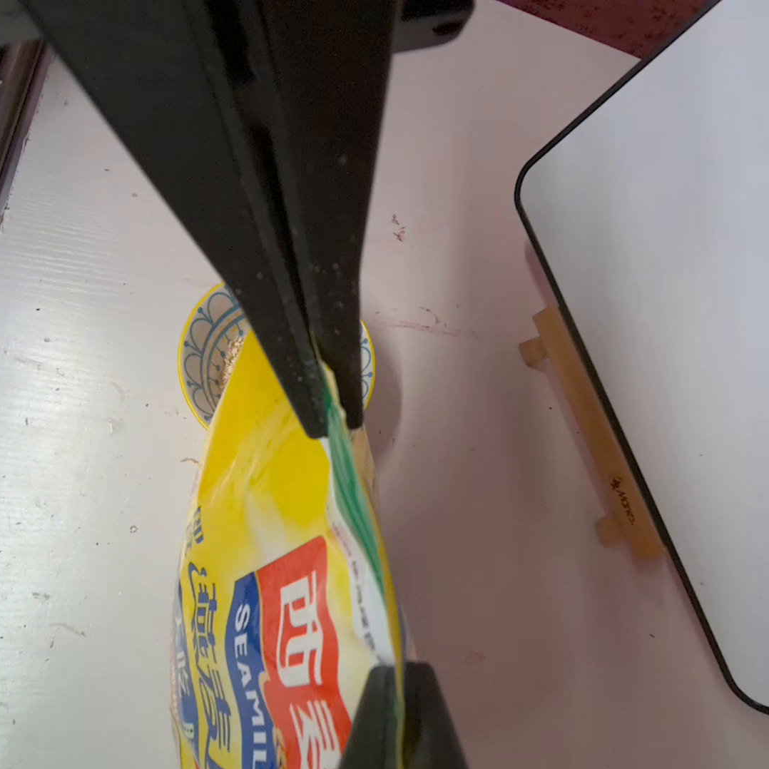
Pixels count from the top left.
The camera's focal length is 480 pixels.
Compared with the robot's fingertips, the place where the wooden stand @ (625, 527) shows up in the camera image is higher.
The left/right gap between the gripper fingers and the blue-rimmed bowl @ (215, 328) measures 121 millimetres left.
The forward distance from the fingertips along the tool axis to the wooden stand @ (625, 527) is 227 millimetres.
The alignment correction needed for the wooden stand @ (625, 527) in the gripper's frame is 169 millimetres right and 140 millimetres down.
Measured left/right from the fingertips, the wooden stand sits 169 millimetres right.
